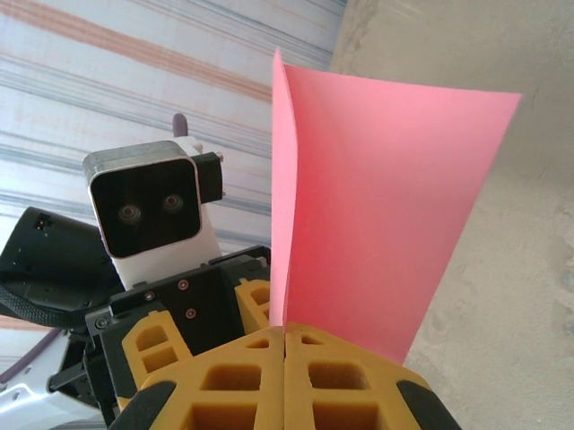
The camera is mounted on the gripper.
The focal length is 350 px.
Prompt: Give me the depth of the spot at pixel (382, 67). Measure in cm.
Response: Approximately 49.2 cm.

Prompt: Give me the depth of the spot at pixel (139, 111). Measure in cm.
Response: Approximately 60.6 cm.

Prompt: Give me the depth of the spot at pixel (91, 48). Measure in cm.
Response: Approximately 56.2 cm.

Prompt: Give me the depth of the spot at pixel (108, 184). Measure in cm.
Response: Approximately 13.7 cm.

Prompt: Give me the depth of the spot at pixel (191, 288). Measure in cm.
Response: Approximately 16.5 cm.

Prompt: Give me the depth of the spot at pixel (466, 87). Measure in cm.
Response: Approximately 34.7 cm.

